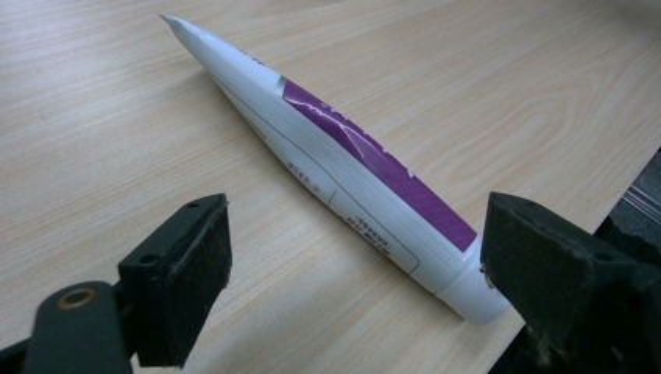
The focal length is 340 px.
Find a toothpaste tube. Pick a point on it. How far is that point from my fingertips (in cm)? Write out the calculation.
Where the fingertips would meet: at (359, 209), depth ≈ 11.4 cm
Toothpaste tube: at (354, 175), depth ≈ 13.6 cm
Forward = object depth − fingertip depth = 13.6 − 11.4 = 2.2 cm
Right of the fingertips ≈ 0.0 cm
Down from the fingertips ≈ -1.2 cm
Straight-line distance = √(forward² + right² + down²) = √(2.2² + 0.0² + (-1.2)²) = 2.5 cm
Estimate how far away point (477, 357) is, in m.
0.131
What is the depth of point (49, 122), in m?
0.161
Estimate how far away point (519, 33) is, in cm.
28.4
